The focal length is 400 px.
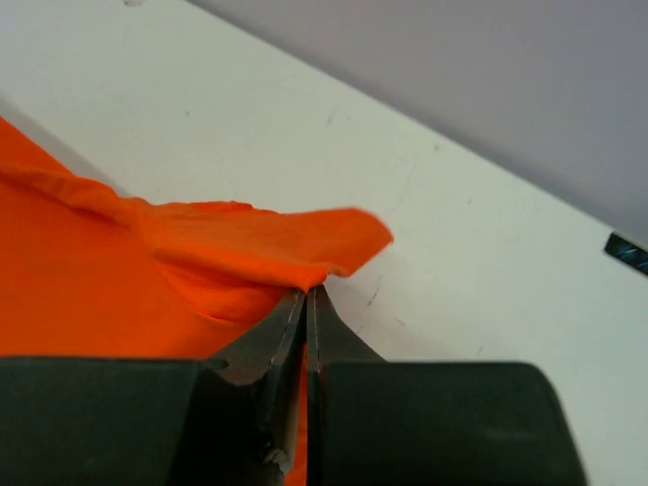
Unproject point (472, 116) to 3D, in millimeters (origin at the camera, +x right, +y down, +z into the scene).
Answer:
(172, -154, 459)

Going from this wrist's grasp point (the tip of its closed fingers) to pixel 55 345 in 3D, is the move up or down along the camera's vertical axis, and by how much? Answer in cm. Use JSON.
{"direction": "down", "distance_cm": 4.5}

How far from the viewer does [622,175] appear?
0.403m

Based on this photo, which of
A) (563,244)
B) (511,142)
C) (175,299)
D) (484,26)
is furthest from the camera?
(511,142)

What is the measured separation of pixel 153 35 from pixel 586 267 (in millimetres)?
629

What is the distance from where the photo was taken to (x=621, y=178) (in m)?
0.406

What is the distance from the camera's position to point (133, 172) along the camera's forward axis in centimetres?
44.0

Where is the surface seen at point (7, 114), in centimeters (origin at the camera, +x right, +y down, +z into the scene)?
(-38.3, -16.2, 47.4)

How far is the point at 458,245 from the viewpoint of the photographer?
0.411 m

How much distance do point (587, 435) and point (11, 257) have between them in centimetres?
46.5

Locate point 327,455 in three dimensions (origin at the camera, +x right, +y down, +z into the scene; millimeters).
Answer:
(0, 15, 29)

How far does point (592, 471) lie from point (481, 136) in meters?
0.351

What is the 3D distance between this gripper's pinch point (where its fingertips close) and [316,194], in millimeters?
296

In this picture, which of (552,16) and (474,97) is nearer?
(552,16)

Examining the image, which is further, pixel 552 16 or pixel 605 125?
pixel 605 125

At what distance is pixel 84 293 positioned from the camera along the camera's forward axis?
10.42 inches

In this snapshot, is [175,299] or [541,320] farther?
[541,320]

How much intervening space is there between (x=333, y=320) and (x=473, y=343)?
296 mm

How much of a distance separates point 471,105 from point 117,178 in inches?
15.95

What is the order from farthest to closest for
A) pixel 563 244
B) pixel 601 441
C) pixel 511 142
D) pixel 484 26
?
pixel 511 142
pixel 563 244
pixel 484 26
pixel 601 441

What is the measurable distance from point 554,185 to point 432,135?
0.152 meters

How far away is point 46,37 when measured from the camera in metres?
0.549

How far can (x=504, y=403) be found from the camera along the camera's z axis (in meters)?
0.031

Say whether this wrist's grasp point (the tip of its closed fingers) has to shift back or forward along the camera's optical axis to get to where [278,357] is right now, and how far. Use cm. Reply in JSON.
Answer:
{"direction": "back", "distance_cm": 7.0}

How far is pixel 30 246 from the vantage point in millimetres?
278

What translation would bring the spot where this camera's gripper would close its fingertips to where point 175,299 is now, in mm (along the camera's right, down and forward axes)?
(-88, 15, 102)

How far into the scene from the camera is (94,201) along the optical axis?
281 millimetres
